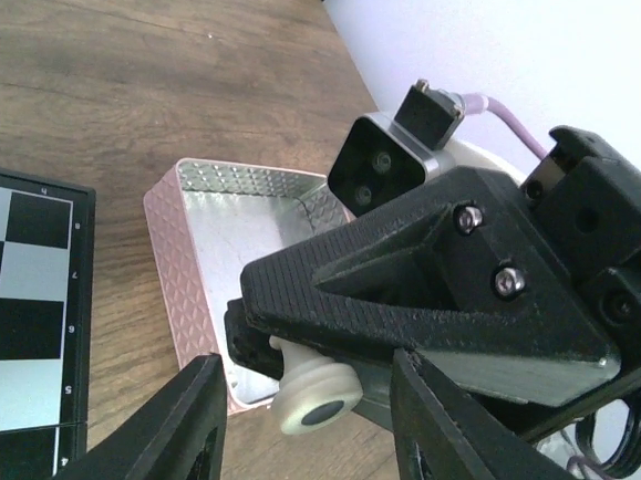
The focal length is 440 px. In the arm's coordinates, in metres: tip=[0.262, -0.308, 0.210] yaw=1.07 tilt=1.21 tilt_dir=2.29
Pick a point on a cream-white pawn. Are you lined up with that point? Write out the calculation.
Cream-white pawn: pixel (320, 388)
Spot straight below the gripper: (309, 379)
Gap right in the picture ≈ -0.003 m
Gap up in the picture ≈ -0.004 m
Picture right, in the arm's axes = (cos(yaw), sin(yaw)) = (cos(1.07), sin(1.07)) = (0.480, 0.877)
Picture up, in the arm's axes = (-sin(yaw), cos(yaw)) = (-0.877, 0.480)
Move = gap right × picture right + gap up × picture up = -0.003 × (0.480, 0.877) + (-0.004) × (-0.877, 0.480) = (0.002, -0.005) m
Goal = tip + move = (0.262, -0.308) + (0.002, -0.005) = (0.264, -0.313) m
Distance to move = √(0.002² + (-0.005)²) = 0.005 m
Lined up (within 0.02 m)? 0.005 < 0.02, so yes
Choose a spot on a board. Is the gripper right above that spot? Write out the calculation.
Board: pixel (20, 229)
Spot straight below the gripper: (309, 379)
Gap right in the picture ≈ -0.052 m
Gap up in the picture ≈ 0.110 m
Picture right, in the arm's axes = (cos(yaw), sin(yaw)) = (cos(1.07), sin(1.07)) = (0.480, 0.877)
Picture up, in the arm's axes = (-sin(yaw), cos(yaw)) = (-0.877, 0.480)
Move = gap right × picture right + gap up × picture up = -0.052 × (0.480, 0.877) + 0.110 × (-0.877, 0.480) = (-0.121, 0.007) m
Goal = tip + move = (0.262, -0.308) + (-0.121, 0.007) = (0.141, -0.301) m
Distance to move = √((-0.121)² + 0.007²) = 0.121 m
Lined up (within 0.02 m)? 0.121 ≥ 0.02, so no
